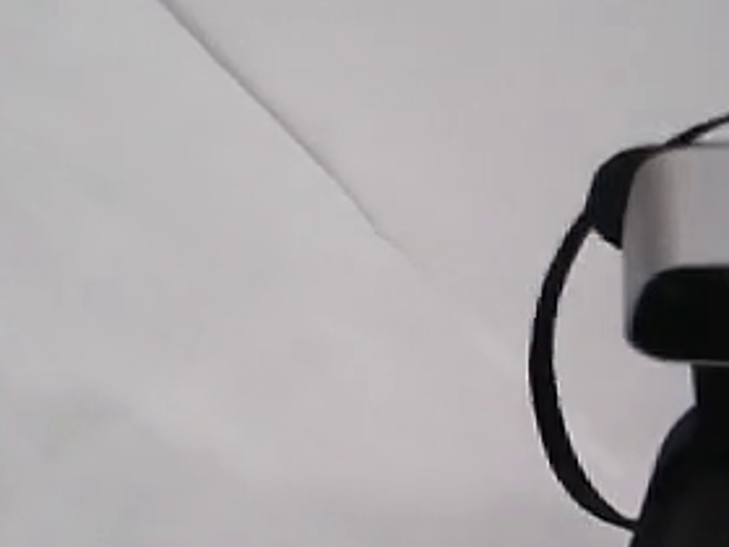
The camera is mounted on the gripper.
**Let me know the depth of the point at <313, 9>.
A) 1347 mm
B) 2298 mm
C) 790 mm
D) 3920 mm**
C

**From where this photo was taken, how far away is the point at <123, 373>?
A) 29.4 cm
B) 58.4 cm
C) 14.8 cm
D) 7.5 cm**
B

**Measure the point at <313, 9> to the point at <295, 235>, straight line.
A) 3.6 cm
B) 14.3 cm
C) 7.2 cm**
B

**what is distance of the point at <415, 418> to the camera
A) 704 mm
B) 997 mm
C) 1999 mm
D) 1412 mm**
A

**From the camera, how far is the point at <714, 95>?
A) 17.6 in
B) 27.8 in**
B

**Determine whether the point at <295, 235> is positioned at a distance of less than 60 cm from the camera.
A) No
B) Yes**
A

